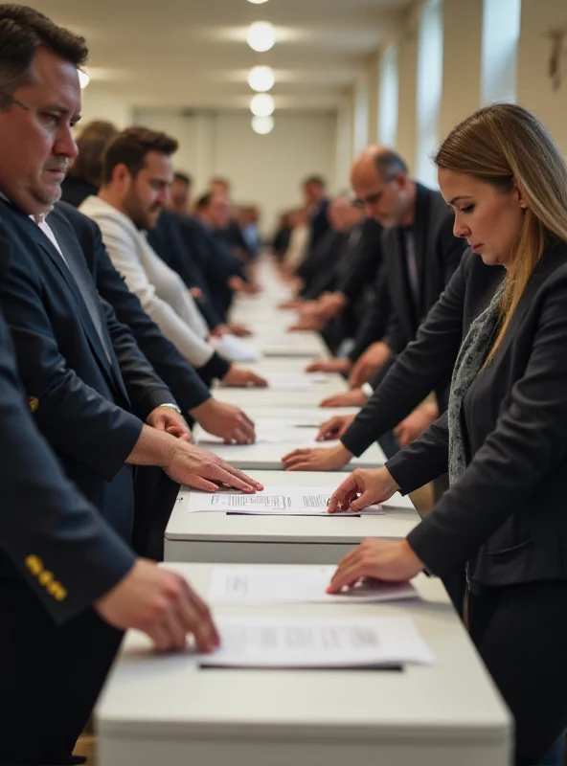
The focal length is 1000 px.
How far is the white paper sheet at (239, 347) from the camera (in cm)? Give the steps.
Edges: (222, 335), (256, 361)
Real span: about 20.0 cm
Span in the image = sqrt((256 - 222)^2 + (361 - 335)^2) = 43 px
Distance = focal length * real span / span in the image = 1000 * 20.0 / 43 = 465.1 cm
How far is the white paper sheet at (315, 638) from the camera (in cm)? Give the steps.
Edges: (201, 657), (433, 657)
Real span: about 32.9 cm
Span in the image = 433 - 201 = 232 px
Distance = focal length * real span / span in the image = 1000 * 32.9 / 232 = 141.8 cm
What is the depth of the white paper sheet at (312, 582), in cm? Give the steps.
Edges: (209, 584), (413, 585)
Real span: about 33.2 cm
Span in the image = sqrt((413 - 209)^2 + (585 - 584)^2) = 204 px
Distance = focal length * real span / span in the image = 1000 * 33.2 / 204 = 162.7 cm
